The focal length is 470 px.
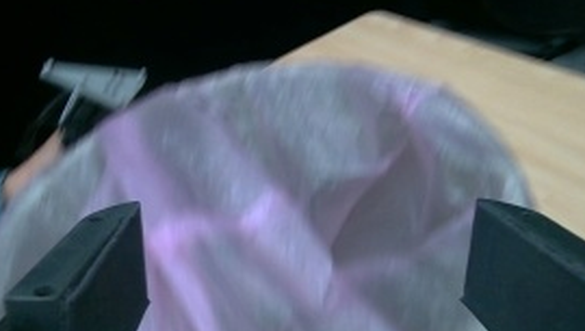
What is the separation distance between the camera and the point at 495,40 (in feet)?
5.746

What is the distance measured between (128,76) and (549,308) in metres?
0.420

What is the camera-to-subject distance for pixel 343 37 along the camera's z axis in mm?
722

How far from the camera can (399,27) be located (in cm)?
71.2

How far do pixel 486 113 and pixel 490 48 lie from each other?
0.140m

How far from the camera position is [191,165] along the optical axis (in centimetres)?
22.0

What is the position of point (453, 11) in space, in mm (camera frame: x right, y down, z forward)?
(567, -541, 1729)

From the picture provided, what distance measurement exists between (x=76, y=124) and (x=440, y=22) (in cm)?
161.2

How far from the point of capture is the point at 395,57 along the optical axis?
0.649 m

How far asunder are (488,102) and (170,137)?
415 mm

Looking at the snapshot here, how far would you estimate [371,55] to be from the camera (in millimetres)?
664

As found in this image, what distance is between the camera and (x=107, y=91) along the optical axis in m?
0.413

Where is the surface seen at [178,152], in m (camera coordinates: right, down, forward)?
(-0.055, -0.006, 0.224)

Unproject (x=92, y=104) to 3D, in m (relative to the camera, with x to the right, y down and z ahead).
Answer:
(-0.176, -0.053, 0.408)

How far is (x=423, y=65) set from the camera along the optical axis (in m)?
0.619

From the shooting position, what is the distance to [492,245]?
0.094 meters
